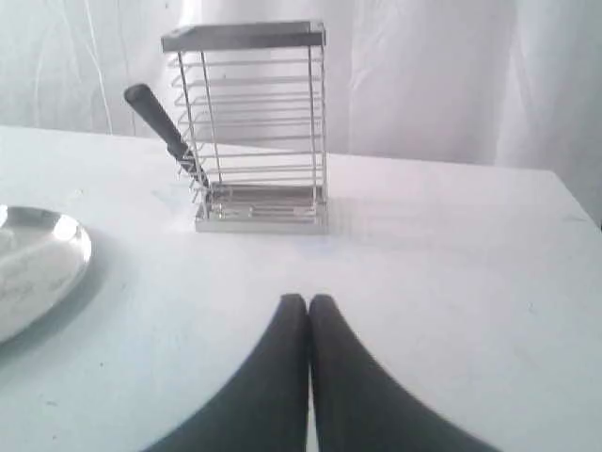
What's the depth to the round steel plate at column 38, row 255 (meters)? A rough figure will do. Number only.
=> 0.45
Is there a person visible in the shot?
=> No, there's nobody in view.
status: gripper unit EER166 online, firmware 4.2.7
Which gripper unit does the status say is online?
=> EER166
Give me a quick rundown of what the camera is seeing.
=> A white tabletop with a metal wire rack standing near the back, and a dark-handled item leaning at the rack's left side. A round silvery plate or tray is partly in view at the left edge. Dark gripper fingers come up from the bottom, and pale translucent sheeting hangs behind the table.
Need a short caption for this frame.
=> Wire rack on a white table
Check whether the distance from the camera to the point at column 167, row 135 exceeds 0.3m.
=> yes
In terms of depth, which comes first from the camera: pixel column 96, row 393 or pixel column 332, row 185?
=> pixel column 96, row 393
